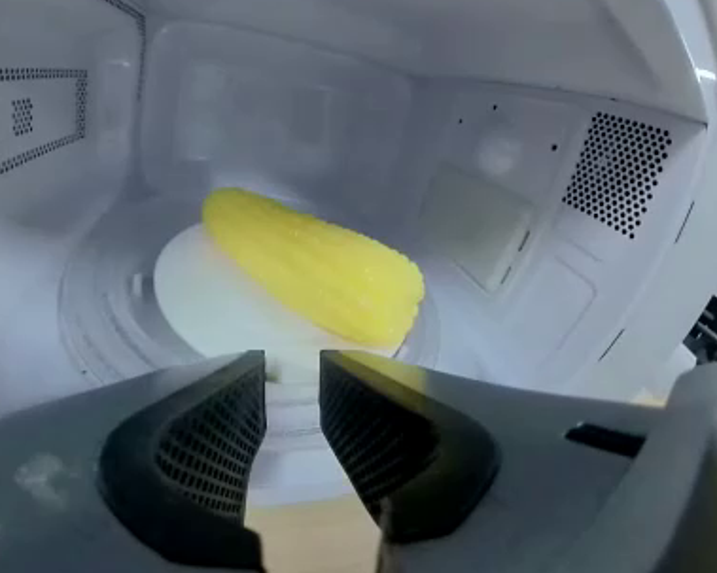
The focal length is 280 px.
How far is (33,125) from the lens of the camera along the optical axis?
0.227ft

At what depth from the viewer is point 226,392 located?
78mm

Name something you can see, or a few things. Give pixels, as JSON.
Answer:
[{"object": "corn", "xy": [313, 267]}, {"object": "round plate", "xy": [178, 292]}]

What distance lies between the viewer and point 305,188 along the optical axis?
258 mm

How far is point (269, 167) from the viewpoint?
0.24 m

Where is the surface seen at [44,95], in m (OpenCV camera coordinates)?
(-0.162, -0.092, 0.068)

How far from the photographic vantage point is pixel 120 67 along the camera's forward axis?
0.12 meters

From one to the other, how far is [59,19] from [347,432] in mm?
225

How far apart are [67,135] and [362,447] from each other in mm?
226

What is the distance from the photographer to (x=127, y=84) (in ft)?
0.43

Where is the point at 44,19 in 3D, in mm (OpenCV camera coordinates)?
(-136, -112, 40)

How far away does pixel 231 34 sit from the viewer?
0.472 ft

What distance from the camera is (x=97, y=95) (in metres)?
0.11
